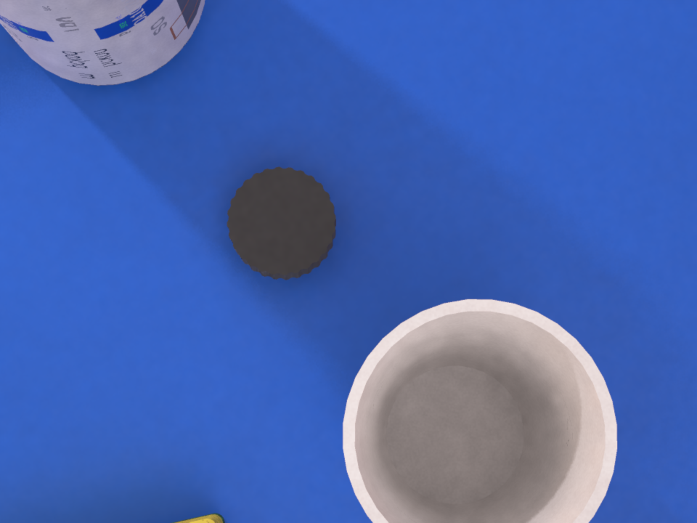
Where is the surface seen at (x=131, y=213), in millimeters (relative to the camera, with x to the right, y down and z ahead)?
(-69, -15, 481)

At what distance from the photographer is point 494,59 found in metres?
0.49

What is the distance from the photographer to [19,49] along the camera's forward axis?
0.49 m

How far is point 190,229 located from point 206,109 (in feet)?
0.13

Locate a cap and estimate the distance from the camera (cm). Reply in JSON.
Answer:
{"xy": [282, 223], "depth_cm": 46.5}

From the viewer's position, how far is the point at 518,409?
470mm

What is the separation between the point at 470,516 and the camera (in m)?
0.45

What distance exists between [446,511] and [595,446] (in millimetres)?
76

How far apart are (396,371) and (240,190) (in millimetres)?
81

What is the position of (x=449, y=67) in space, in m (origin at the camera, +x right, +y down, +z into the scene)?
(0.032, -0.062, 0.486)

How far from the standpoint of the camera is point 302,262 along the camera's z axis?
18.26 inches

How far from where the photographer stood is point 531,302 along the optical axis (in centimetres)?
47.8

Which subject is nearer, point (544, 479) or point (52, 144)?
point (544, 479)

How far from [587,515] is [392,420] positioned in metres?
0.10

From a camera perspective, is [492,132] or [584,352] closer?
[584,352]

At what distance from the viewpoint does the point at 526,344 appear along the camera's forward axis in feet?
1.35

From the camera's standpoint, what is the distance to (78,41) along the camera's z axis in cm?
42.7

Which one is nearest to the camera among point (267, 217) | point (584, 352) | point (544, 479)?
point (584, 352)
